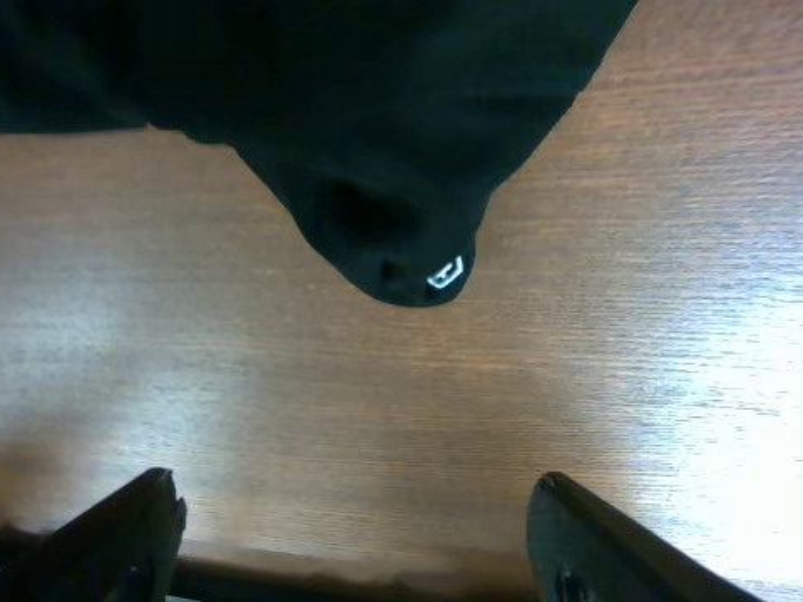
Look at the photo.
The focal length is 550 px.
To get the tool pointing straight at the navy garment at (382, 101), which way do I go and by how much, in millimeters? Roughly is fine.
8 mm to the right; 57 mm up
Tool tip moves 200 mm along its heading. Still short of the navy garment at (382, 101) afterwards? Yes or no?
No
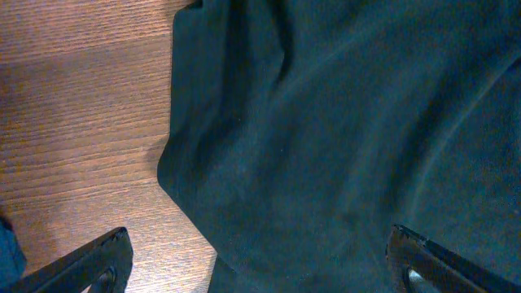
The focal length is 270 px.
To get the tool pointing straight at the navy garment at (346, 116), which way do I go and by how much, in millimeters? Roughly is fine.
63 mm to the right; 6 mm up
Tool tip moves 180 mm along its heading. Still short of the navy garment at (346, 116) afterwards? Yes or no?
No
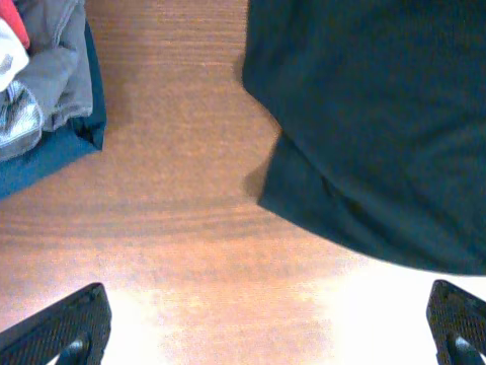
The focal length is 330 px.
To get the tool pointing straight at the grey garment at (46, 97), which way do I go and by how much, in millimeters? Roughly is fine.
164 mm to the left; 24 mm up
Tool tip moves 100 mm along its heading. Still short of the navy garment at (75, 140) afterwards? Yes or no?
Yes
